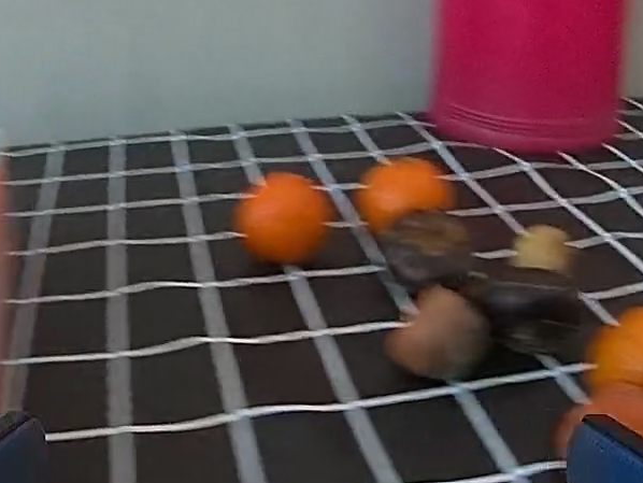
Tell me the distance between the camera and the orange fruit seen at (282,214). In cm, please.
34.1 centimeters
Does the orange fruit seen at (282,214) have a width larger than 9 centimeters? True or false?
false
